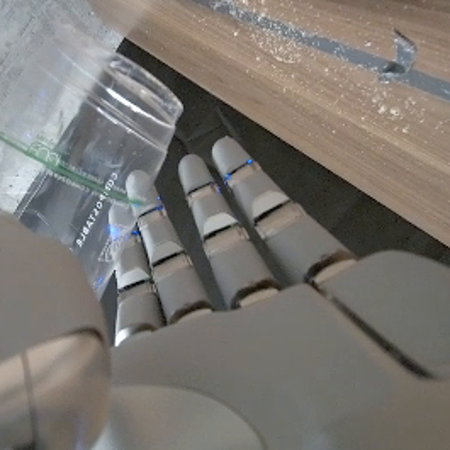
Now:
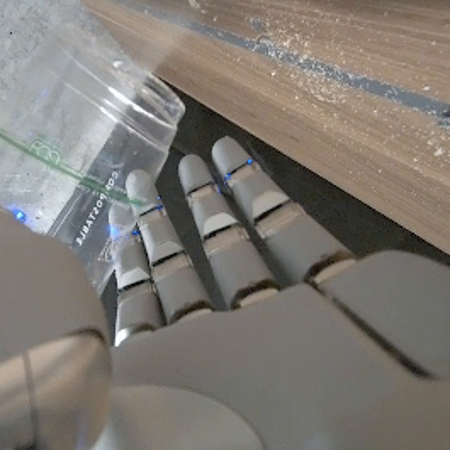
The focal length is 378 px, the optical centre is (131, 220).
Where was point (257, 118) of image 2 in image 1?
[224, 82]
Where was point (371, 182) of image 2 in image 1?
[327, 144]
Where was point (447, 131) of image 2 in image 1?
[388, 87]
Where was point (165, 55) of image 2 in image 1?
[137, 18]
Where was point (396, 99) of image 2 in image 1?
[343, 56]
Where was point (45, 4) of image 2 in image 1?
out of view
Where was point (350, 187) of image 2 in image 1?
[310, 150]
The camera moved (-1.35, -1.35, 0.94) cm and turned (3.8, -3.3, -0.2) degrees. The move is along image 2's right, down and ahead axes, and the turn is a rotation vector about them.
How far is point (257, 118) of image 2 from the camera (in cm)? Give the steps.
Match in image 1: (224, 82)
Lens distortion: small, but non-square pixels can throw off triangulation
Estimated depth ~ 54.6 cm
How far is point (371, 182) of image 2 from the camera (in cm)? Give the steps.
Match in image 1: (327, 144)
Lens distortion: small, but non-square pixels can throw off triangulation
Estimated depth ~ 41.6 cm
